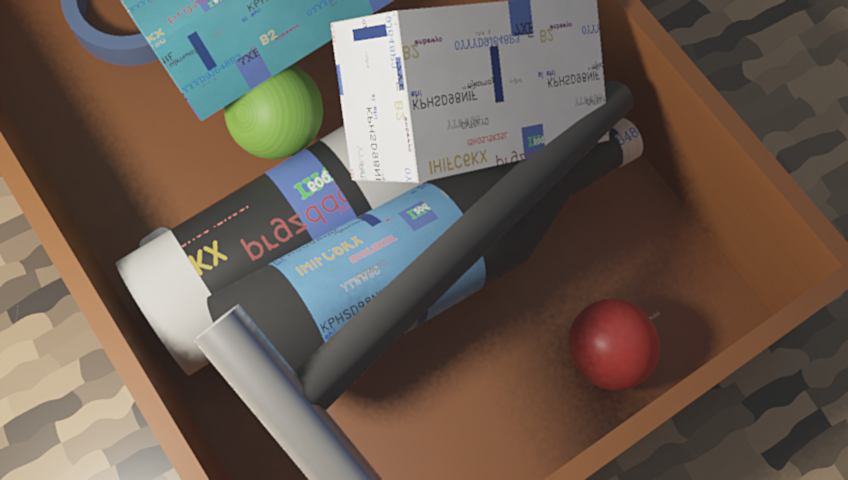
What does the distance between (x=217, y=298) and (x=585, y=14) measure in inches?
11.17

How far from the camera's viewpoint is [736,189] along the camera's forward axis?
658 millimetres

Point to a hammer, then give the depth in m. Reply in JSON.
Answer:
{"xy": [388, 313], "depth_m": 0.512}

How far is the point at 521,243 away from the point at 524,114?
0.079 m

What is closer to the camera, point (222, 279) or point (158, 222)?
point (222, 279)

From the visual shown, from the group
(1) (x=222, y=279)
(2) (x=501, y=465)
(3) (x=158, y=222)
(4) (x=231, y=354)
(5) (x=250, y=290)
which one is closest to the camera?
(4) (x=231, y=354)

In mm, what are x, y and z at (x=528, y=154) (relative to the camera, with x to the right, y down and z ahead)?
(63, -51, 602)

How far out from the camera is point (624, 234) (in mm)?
728

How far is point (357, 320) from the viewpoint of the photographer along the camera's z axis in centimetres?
50.9

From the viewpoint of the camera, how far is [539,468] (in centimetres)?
67.3

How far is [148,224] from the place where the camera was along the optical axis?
725 mm

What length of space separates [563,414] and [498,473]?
0.197ft

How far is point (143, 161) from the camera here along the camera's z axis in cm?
74.1

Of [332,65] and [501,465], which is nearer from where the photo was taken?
[501,465]

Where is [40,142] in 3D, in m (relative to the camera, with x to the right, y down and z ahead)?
(-0.284, -0.072, 0.744)

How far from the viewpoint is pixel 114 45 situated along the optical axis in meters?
0.745

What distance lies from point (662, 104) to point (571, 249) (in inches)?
4.77

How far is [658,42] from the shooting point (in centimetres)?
64.7
